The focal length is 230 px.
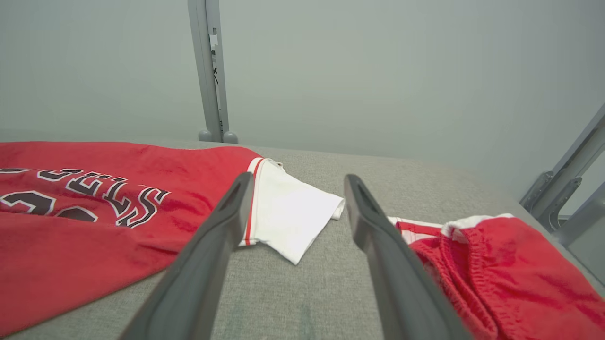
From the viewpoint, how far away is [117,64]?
55.4 cm

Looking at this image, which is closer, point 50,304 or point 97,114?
point 50,304

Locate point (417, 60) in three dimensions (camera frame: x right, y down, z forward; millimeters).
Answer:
(273, -254, 540)

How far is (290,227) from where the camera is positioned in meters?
0.219

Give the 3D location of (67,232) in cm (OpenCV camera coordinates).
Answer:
(-18.8, 5.2, 17.8)

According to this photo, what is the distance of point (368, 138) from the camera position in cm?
65.1

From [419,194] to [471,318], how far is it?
0.182 m

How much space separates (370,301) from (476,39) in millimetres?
622

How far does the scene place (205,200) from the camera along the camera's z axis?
23.1 centimetres

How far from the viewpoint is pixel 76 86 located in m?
0.581

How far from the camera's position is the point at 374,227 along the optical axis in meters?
0.078

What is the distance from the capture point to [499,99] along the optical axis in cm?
58.0

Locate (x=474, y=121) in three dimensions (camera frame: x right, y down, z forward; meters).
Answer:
(0.465, -0.125, 0.613)

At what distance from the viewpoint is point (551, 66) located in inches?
20.99

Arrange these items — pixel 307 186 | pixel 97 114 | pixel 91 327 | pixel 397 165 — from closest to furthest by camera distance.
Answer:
pixel 91 327 → pixel 307 186 → pixel 397 165 → pixel 97 114

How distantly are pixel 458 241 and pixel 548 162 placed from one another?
0.779 meters

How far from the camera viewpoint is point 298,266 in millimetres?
196

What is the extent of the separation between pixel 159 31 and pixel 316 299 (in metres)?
0.631

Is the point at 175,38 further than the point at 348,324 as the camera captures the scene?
Yes

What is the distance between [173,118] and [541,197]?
1.152 meters

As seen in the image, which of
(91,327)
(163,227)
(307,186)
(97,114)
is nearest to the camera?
(91,327)

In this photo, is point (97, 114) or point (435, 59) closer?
point (435, 59)

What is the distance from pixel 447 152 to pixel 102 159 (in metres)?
0.764
